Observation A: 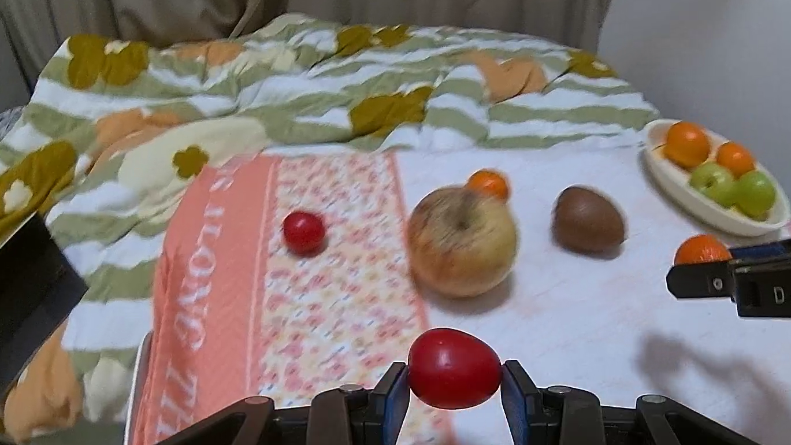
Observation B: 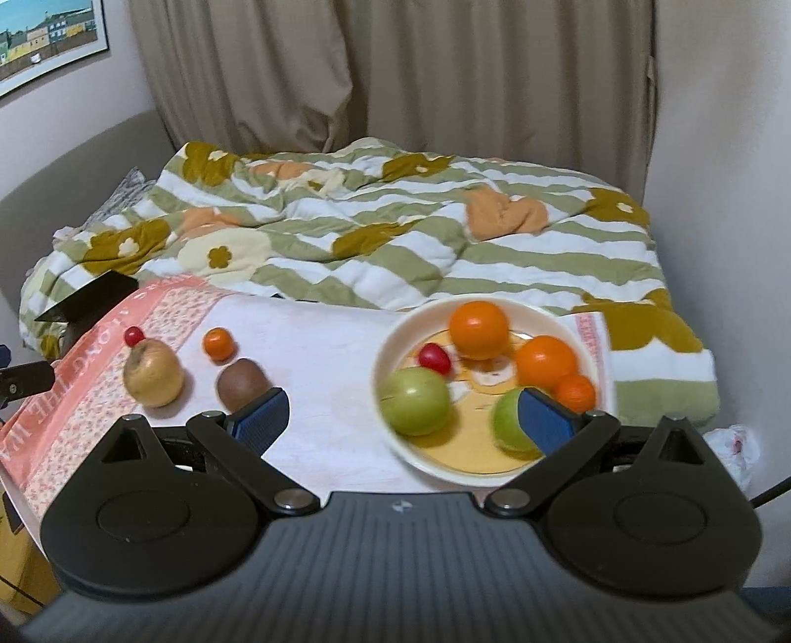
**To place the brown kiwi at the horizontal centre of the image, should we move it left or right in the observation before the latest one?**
left

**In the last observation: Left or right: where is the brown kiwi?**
left

